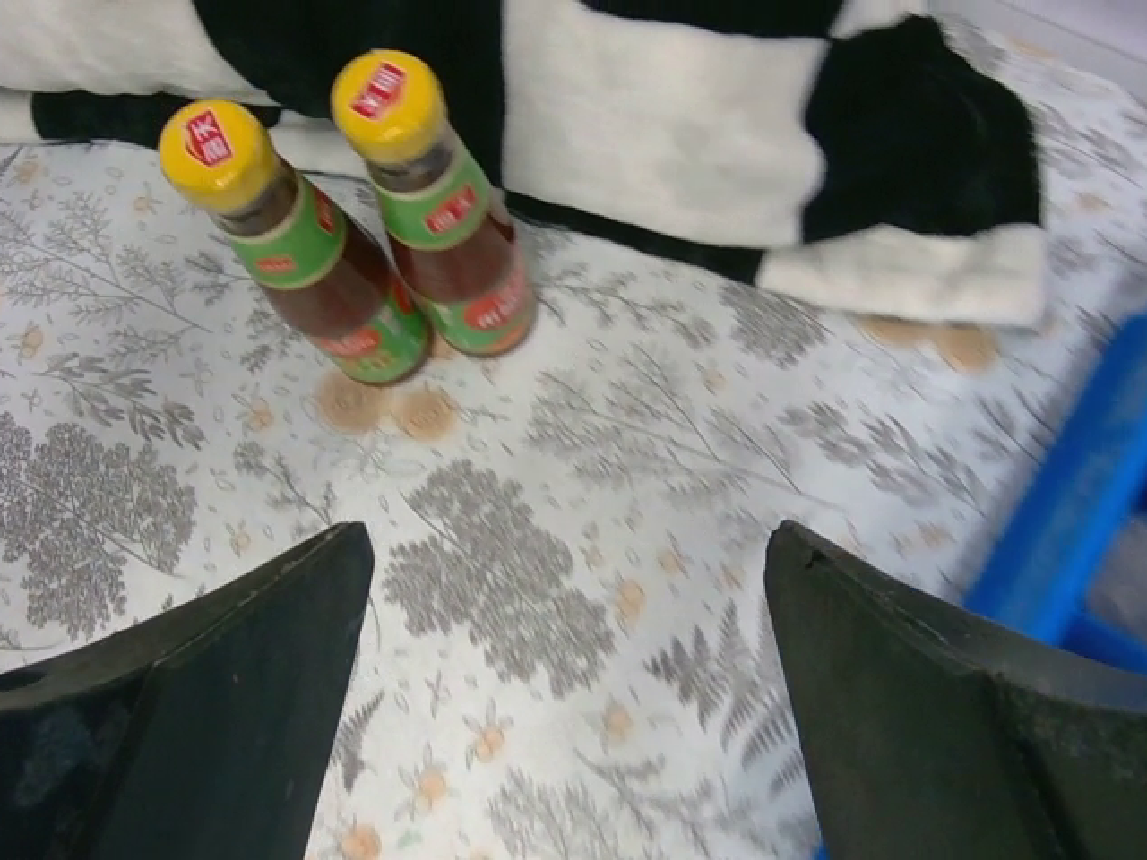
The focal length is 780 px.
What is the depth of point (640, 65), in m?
0.305
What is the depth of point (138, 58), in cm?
37.1
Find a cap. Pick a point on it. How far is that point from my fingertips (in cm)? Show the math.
Where the fingertips would meet: at (564, 534), depth ~ 14.9 cm
Cap: at (389, 99), depth ~ 23.1 cm
Ahead = object depth - fingertip depth = 23.1 - 14.9 = 8.2 cm
Right of the fingertips ~ -5.3 cm
Down from the fingertips ~ -12.0 cm
Straight-line distance = sqrt(ahead**2 + right**2 + down**2) = sqrt(8.2**2 + (-5.3)**2 + (-12.0)**2) = 15.5 cm
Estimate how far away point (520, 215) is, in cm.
42.2
